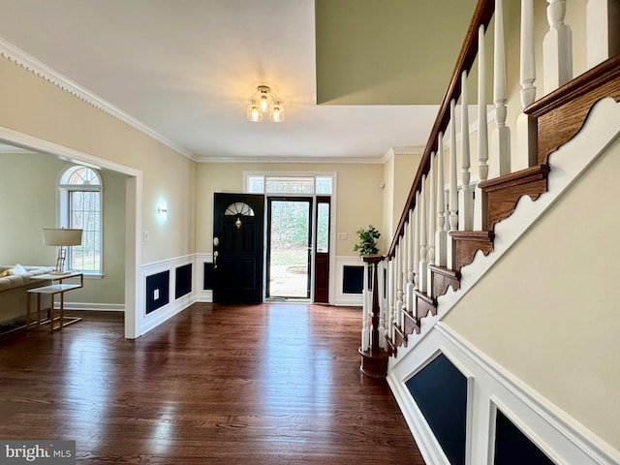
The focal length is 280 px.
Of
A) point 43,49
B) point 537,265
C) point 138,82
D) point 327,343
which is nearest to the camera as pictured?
point 537,265

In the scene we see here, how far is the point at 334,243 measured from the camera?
4941 millimetres

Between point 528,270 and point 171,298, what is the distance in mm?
4425

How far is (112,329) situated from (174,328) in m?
0.78

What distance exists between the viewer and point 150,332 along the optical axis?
3.57 m

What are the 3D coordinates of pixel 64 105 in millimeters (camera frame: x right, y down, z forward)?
(-2111, -1095, 2428)

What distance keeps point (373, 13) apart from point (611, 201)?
2454mm

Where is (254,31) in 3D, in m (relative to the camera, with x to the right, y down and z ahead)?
(-0.35, -1.27, 1.78)

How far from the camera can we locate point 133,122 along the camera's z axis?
3268 mm

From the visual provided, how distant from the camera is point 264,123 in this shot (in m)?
3.31

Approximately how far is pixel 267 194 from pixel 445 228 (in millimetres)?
3900

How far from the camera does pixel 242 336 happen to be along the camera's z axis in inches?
136

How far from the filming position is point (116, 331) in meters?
3.60

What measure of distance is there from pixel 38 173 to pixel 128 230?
2471 mm

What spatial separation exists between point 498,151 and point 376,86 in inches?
82.4

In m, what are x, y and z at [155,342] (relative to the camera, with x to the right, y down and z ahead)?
(-1.79, 1.27, 3.26)

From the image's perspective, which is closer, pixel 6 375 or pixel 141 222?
pixel 6 375

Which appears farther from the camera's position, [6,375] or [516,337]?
[6,375]

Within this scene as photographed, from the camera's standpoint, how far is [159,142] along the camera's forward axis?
12.6ft

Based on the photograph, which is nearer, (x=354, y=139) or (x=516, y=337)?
(x=516, y=337)

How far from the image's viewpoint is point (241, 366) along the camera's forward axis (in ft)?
8.87

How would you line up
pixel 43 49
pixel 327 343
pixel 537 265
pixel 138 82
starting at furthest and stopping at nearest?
pixel 327 343 → pixel 138 82 → pixel 43 49 → pixel 537 265

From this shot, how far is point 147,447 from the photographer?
1728 mm
